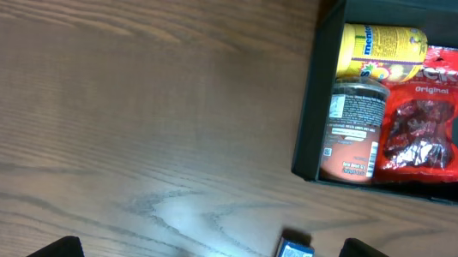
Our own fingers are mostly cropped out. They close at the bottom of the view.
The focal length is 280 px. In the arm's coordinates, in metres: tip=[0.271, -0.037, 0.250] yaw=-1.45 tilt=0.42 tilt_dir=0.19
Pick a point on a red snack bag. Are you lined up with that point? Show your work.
Red snack bag: pixel (418, 157)
Where the gripper would land: (213, 172)
Gap right in the picture ~ 0.222 m
Gap up in the picture ~ 0.024 m
Picture right, in the arm's axes = (cos(yaw), sin(yaw)) = (cos(-1.45), sin(-1.45)) = (0.121, -0.993)
Picture up, in the arm's axes = (-sin(yaw), cos(yaw)) = (0.993, 0.121)
Move = gap right * picture right + gap up * picture up = 0.222 * (0.121, -0.993) + 0.024 * (0.993, 0.121) = (0.051, -0.218) m
New position = tip + move = (0.271, -0.037) + (0.051, -0.218) = (0.322, -0.255) m
Distance to move = sqrt(0.051**2 + (-0.218)**2) = 0.224 m
Lined up (within 0.02 m)? 0.224 >= 0.02, so no
